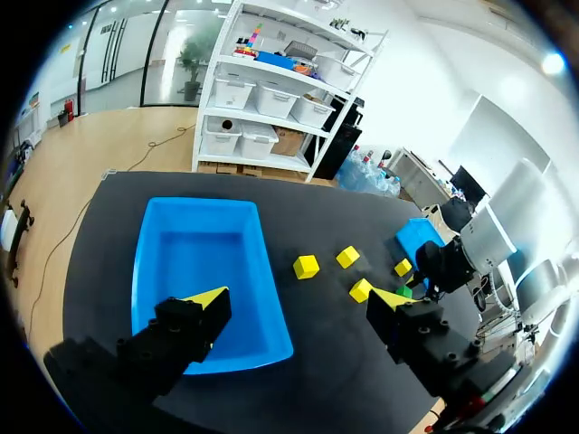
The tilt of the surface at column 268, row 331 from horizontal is 84 degrees.
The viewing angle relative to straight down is 48 degrees.
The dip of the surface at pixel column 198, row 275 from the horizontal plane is 0 degrees.
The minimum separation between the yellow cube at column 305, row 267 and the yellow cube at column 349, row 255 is 7.1 centimeters.
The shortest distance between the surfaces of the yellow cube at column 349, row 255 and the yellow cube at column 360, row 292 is 4.0 centimeters.
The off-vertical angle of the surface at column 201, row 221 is 3 degrees.
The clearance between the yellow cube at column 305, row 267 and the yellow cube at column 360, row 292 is 7.8 centimeters.
